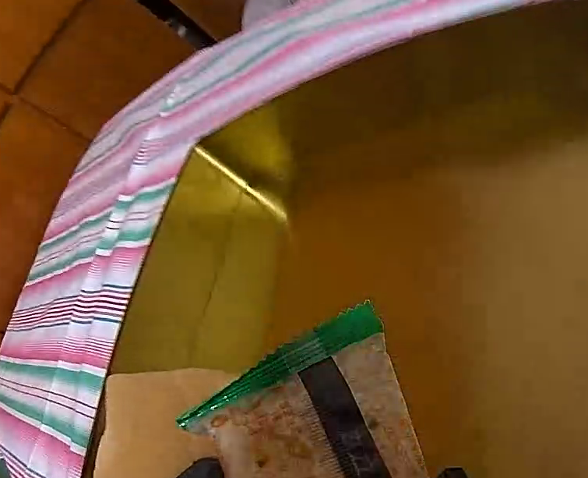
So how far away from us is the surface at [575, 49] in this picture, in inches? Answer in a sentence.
The distance between the lens and the surface at [575, 49] is 6.9 in.
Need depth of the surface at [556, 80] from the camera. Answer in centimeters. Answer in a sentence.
From the viewpoint of this photo, the surface at [556, 80] is 19.4 cm away.
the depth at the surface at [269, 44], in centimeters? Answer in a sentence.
The camera sees the surface at [269, 44] at a depth of 43.5 cm.
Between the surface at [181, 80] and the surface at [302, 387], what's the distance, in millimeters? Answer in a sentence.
The real-world distance between the surface at [181, 80] and the surface at [302, 387] is approximately 527 mm.
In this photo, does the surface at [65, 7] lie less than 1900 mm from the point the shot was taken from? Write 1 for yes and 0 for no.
1
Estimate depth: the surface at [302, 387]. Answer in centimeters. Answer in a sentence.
Relative to the camera, the surface at [302, 387] sits at a depth of 10.3 cm.
